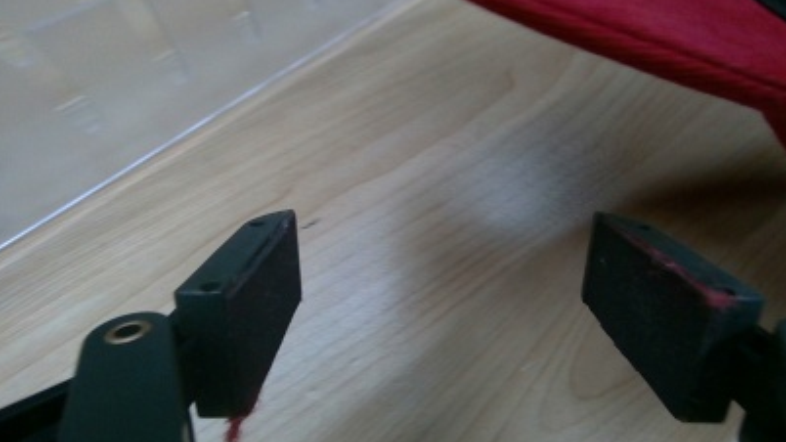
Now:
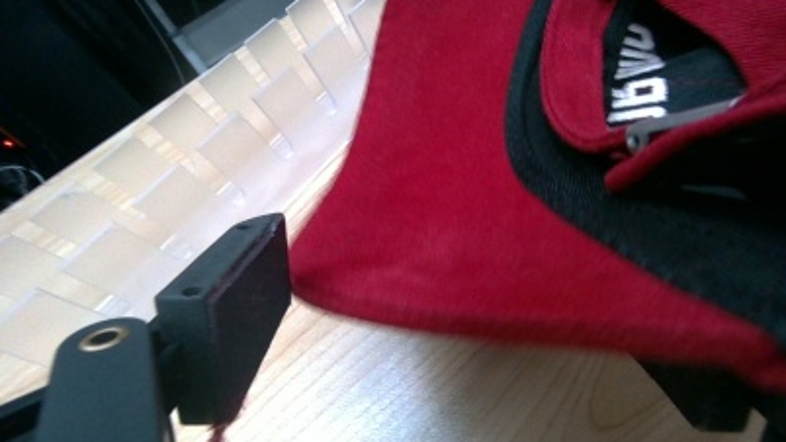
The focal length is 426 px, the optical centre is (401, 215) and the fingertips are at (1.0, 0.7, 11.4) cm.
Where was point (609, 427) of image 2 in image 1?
[588, 397]
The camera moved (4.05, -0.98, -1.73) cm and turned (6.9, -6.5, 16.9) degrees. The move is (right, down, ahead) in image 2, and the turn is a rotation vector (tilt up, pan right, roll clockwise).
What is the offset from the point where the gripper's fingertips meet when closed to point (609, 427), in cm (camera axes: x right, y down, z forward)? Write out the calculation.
Match in image 1: (588, 397)
Lens distortion: small
With the camera's turn undone = (588, 397) rotated by (-6.9, 6.5, -16.9) degrees = (721, 396)
Disparity in x = 721 − 609 = 112 px
Pixels from centre = 721 − 401 = 320 px
Depth = (focal length × move right − pixels from centre × move ahead) / disparity = (426 × 4.05 − 320 × (-1.73)) / 112 = (1725.3 − (-553.6)) / 112 = 2278.9 / 112 = 20.3 cm
Right of the camera ≈ 10.1 cm
Down from the camera ≈ 10.2 cm
From the fingertips = (right, down, depth) − fingertips = (10.1, 10.2, 20.3) − (1.0, 0.7, 11.4) = (9.1, 9.5, 8.9) cm
Between the fingers? no
